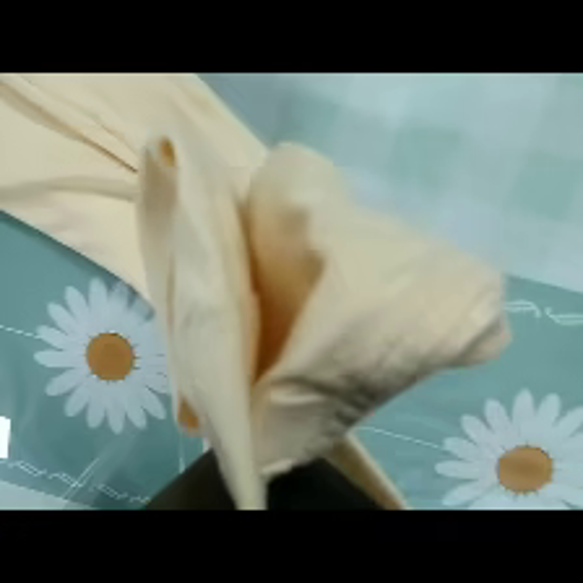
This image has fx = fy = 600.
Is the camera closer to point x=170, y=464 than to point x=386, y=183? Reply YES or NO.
NO
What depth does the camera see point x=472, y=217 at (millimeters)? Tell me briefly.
It's 389 mm away.
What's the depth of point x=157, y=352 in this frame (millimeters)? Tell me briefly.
About 451 mm.
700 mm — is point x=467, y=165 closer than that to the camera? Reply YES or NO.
YES
